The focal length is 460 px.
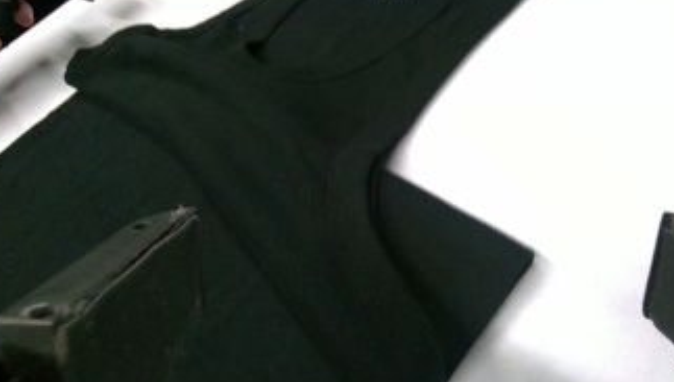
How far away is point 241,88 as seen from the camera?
285mm

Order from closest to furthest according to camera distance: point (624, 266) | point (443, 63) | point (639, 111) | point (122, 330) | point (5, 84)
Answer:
point (122, 330), point (624, 266), point (639, 111), point (443, 63), point (5, 84)

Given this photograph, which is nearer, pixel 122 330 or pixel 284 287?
pixel 122 330

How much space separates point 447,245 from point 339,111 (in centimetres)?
10.1

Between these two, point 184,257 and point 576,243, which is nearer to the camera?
point 184,257

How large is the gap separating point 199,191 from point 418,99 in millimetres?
126

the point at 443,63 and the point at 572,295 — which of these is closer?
the point at 572,295

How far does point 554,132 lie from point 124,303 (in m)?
0.171

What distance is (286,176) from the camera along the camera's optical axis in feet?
0.733

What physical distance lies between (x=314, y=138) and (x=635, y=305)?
0.514 feet

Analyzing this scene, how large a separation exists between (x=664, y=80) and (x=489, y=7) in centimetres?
9.7

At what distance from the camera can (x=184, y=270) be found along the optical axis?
0.272ft

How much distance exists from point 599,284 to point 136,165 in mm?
259

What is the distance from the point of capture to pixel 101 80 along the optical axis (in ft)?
1.194

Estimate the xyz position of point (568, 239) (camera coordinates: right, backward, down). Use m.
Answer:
(0.083, -0.155, 0.017)

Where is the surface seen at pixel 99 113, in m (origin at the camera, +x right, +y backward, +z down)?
(-0.173, -0.347, -0.057)

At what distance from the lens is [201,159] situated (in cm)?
26.1

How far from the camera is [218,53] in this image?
0.321 metres

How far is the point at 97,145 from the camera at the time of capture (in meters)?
0.322

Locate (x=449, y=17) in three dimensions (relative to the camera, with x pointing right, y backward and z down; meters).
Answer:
(0.063, -0.245, -0.096)

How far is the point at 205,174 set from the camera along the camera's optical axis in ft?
0.828

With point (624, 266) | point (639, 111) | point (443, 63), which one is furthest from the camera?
point (443, 63)

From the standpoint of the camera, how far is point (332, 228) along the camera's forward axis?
0.639ft
